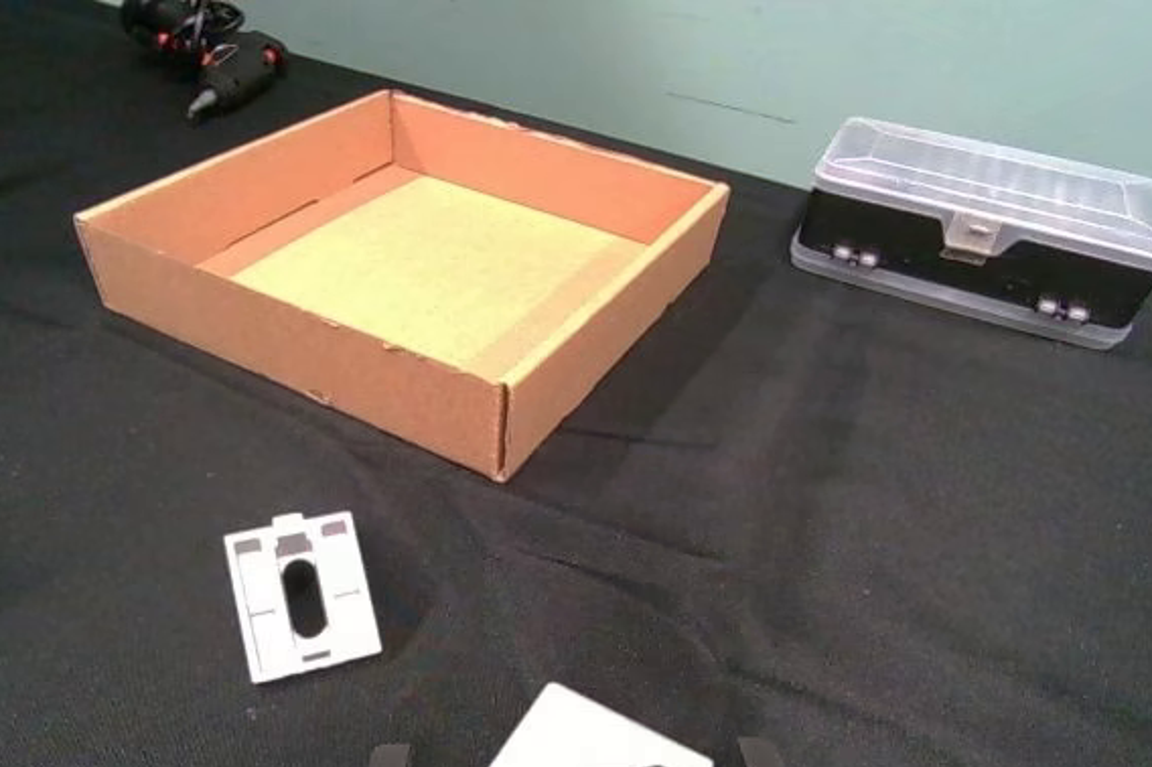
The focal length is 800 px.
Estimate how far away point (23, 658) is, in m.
0.21
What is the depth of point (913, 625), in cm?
24.1
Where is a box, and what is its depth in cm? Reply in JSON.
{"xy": [430, 268], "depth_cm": 37.5}
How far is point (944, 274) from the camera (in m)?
0.38
